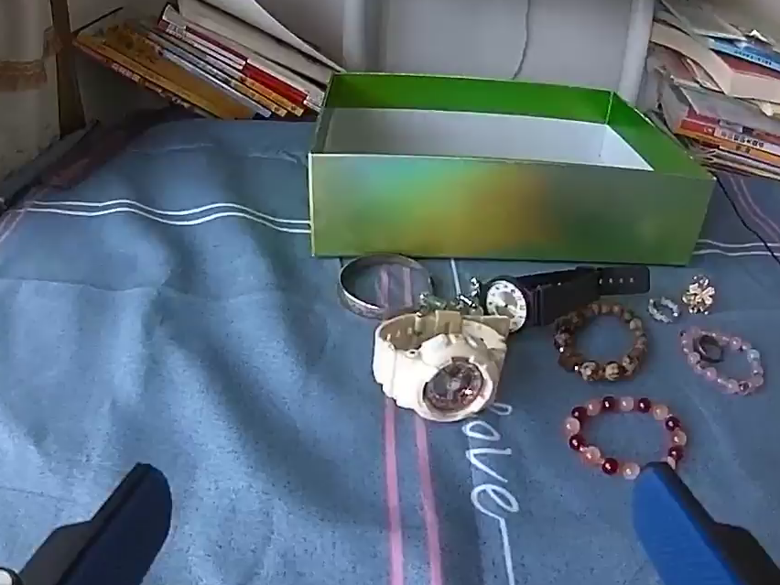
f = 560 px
In photo terms, if a rope tied to the black watch near (544, 297) is pulled leftwards, does the black watch near (544, 297) move away from the centre or toward the centre?
Answer:
toward the centre
To get the black watch near (544, 297) more centred, should the arm rotate the camera a bit left?
Answer:
no
